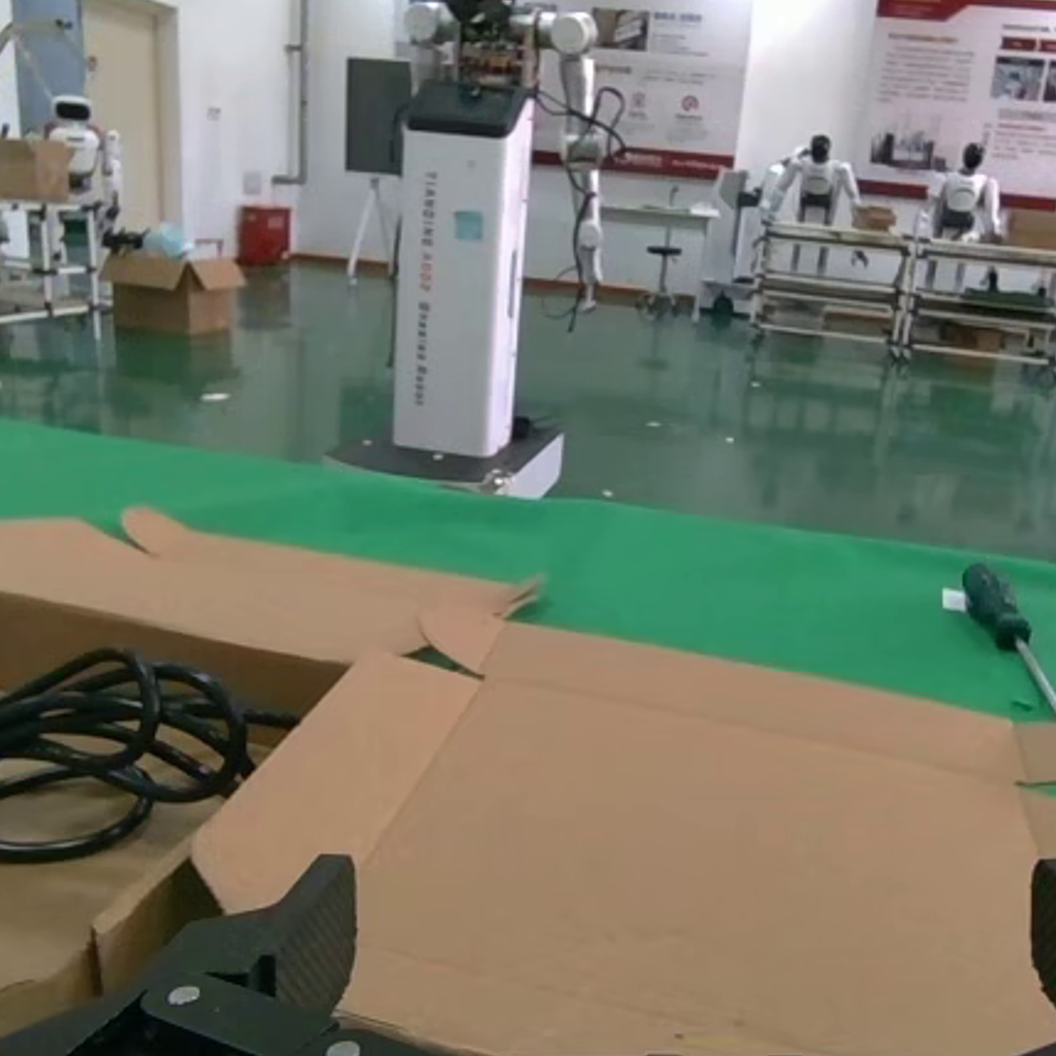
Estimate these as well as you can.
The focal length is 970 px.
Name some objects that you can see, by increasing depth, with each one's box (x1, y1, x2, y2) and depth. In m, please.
white robot: [44, 96, 123, 231]; 4.997 m
brown cardboard box: [103, 254, 246, 335]; 5.183 m
white robot: [933, 143, 1002, 241]; 6.126 m
white robot: [763, 135, 862, 276]; 6.268 m
brown cardboard box: [852, 204, 896, 231]; 6.291 m
red box: [239, 207, 293, 266]; 6.886 m

